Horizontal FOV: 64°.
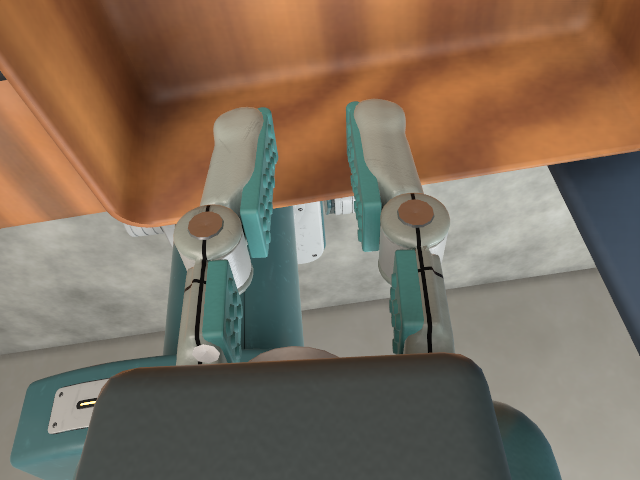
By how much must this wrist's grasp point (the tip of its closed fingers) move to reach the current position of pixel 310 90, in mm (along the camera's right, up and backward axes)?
(-1, 32, -55)

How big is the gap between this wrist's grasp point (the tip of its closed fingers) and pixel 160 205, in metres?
0.06

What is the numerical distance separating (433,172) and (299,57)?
0.07 m

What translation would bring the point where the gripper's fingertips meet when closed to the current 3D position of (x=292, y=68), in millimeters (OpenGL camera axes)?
(-7, 41, -58)

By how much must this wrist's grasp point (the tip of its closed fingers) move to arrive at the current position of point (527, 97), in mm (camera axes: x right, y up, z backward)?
(66, 25, -39)

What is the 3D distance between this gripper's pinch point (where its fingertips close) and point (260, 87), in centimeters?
7.1

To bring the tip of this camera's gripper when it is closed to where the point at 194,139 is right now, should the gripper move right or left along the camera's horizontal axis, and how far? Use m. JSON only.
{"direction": "left", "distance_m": 0.039}

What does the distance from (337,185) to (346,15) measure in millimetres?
58

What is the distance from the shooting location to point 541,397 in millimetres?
1713

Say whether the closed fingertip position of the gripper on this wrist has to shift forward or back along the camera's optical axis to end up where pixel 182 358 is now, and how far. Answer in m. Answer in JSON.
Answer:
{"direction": "back", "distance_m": 0.035}

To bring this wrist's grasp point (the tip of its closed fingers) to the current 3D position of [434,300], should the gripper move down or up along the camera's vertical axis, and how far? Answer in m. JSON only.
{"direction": "down", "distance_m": 0.028}

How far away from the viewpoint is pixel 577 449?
5.278 feet

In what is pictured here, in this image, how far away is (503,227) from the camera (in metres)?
1.69

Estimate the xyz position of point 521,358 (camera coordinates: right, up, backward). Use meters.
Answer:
(0.705, -0.415, -1.797)

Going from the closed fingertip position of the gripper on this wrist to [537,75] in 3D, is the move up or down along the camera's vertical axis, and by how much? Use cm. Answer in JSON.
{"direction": "up", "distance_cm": 3.4}

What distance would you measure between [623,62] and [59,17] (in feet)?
0.52

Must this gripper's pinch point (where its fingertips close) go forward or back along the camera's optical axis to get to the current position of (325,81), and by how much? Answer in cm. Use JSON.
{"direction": "forward", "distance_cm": 5.7}

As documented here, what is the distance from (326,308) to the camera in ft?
6.60

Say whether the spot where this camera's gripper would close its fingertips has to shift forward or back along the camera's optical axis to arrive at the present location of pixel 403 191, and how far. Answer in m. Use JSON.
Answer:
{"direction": "back", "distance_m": 0.019}

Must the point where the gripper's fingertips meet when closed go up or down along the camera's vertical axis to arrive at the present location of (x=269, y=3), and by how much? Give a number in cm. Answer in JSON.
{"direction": "up", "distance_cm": 5.4}
